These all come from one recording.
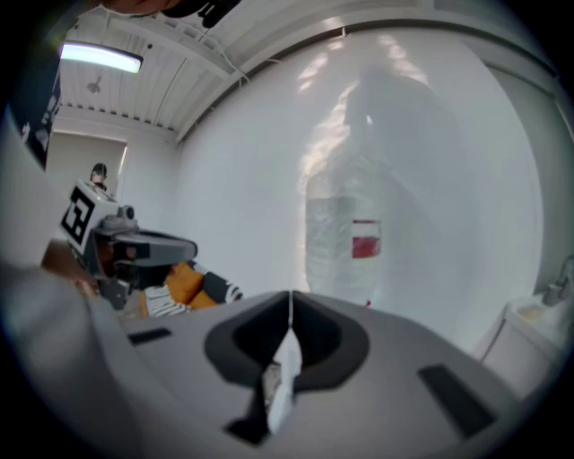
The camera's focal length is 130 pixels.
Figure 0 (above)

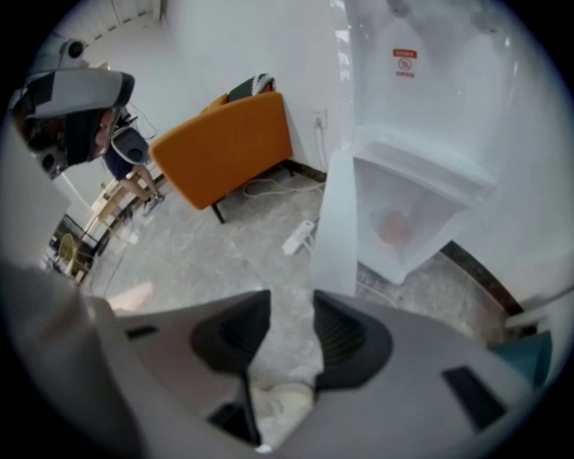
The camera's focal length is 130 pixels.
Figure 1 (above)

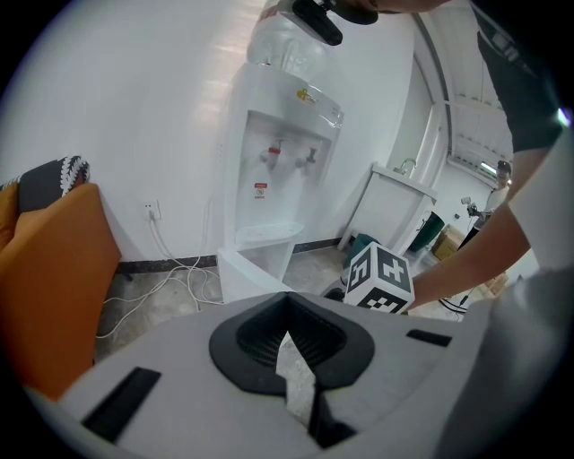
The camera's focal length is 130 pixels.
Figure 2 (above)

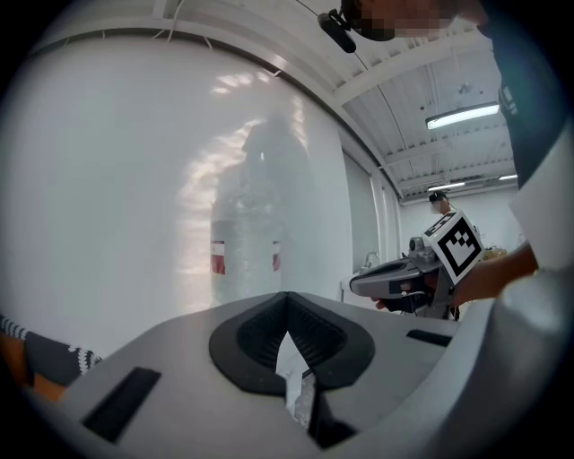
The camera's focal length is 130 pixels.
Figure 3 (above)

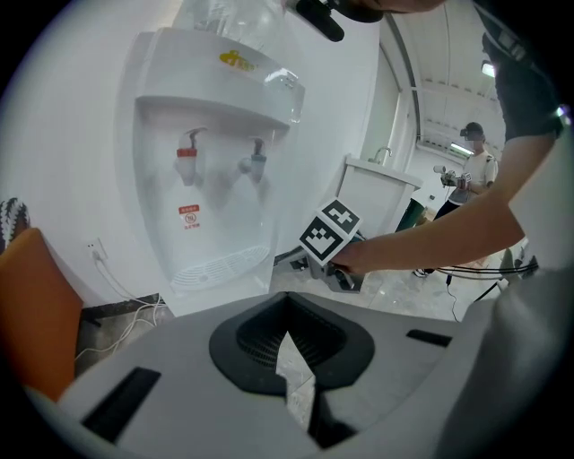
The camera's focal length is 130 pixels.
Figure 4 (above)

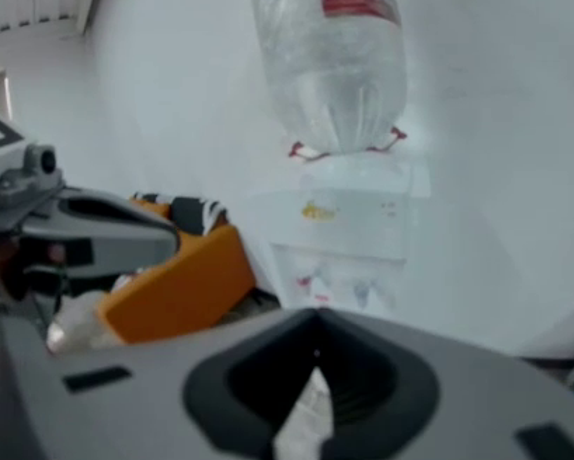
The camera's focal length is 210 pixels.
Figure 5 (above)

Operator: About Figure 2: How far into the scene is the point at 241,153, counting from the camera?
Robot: 10.3 inches
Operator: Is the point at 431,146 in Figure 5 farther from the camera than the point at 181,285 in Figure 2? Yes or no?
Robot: No
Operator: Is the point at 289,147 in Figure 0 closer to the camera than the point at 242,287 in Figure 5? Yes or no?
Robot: Yes
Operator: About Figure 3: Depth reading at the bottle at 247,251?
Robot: 14.7 inches
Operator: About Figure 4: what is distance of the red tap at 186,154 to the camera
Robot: 5.0 inches
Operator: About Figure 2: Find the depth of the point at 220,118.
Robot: 15.2 inches
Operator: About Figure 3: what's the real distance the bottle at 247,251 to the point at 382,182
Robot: 136.5 inches
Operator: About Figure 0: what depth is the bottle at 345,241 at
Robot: 12.8 inches
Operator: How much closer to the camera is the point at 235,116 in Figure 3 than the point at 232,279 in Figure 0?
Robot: 14.9 inches
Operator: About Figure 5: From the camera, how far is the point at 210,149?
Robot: 34.5 inches
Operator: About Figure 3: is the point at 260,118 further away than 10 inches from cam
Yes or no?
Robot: Yes
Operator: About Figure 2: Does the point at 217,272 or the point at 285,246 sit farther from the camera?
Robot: The point at 217,272
